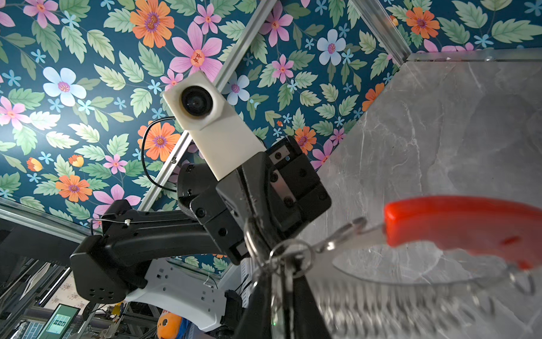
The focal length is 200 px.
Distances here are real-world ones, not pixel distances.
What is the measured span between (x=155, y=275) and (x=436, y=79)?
698mm

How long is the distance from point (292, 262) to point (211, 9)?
0.61 m

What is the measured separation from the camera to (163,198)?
2.296ft

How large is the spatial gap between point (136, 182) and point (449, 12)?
2.975 feet

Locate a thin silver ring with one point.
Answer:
[290, 257]

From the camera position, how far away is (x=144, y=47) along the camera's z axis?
20.29 inches

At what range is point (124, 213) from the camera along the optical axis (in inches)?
12.09

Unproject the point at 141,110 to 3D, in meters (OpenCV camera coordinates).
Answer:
(-0.361, -0.158, 0.576)

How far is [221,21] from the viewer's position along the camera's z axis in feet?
1.68

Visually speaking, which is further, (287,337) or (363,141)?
(363,141)

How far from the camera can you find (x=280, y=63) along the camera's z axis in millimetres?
576

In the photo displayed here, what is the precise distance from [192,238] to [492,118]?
504 mm

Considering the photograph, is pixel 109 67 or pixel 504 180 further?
pixel 109 67

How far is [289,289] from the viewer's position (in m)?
0.08

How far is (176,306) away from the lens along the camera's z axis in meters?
0.40

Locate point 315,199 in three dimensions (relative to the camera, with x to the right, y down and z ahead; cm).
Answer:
(3.8, 2.3, 16.8)

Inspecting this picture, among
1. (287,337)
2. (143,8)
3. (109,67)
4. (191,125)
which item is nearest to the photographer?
(287,337)

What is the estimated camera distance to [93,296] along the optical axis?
1.009 feet
